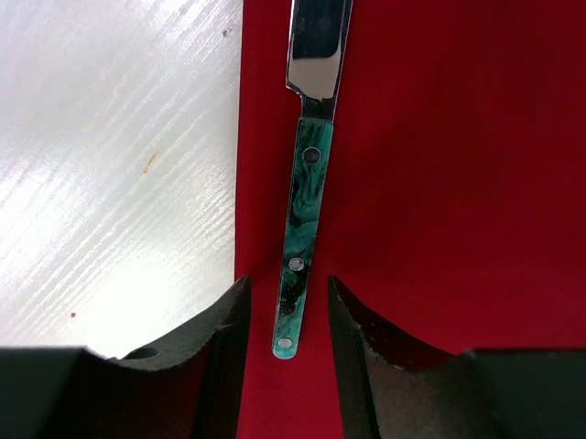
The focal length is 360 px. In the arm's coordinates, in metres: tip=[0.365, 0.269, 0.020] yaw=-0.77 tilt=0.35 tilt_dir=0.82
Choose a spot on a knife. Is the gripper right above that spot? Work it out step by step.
Knife: pixel (302, 210)
Where the gripper would land: (286, 267)
Gap right in the picture ≈ 0.005 m
Gap up in the picture ≈ 0.026 m
Picture right, in the arm's axes = (cos(yaw), sin(yaw)) = (cos(-0.77), sin(-0.77)) = (0.718, -0.696)
Picture up, in the arm's axes = (-sin(yaw), cos(yaw)) = (0.696, 0.718)
Move = gap right × picture right + gap up × picture up = 0.005 × (0.718, -0.696) + 0.026 × (0.696, 0.718) = (0.022, 0.015) m
New position = tip + move = (0.365, 0.269) + (0.022, 0.015) = (0.387, 0.284) m
Distance to move = √(0.022² + 0.015²) = 0.027 m
Lined up (within 0.02 m)? 0.027 ≥ 0.02, so no
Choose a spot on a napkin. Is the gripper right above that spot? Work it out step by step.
Napkin: pixel (457, 183)
Where the gripper would land: (286, 267)
Gap right in the picture ≈ 0.066 m
Gap up in the picture ≈ 0.036 m
Picture right, in the arm's axes = (cos(yaw), sin(yaw)) = (cos(-0.77), sin(-0.77)) = (0.718, -0.696)
Picture up, in the arm's axes = (-sin(yaw), cos(yaw)) = (0.696, 0.718)
Move = gap right × picture right + gap up × picture up = 0.066 × (0.718, -0.696) + 0.036 × (0.696, 0.718) = (0.072, -0.020) m
New position = tip + move = (0.365, 0.269) + (0.072, -0.020) = (0.437, 0.249) m
Distance to move = √(0.072² + (-0.020)²) = 0.075 m
Lined up (within 0.02 m)? 0.075 ≥ 0.02, so no
